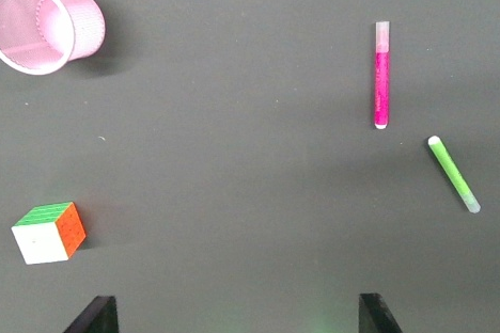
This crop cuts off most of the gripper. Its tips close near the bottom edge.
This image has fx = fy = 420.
Can you tell me how I should move the hand, sideways, vertically and forward or back, to get to the pink marker? Use m.
Answer: 0.152 m to the right; 0.141 m up; 0.364 m forward
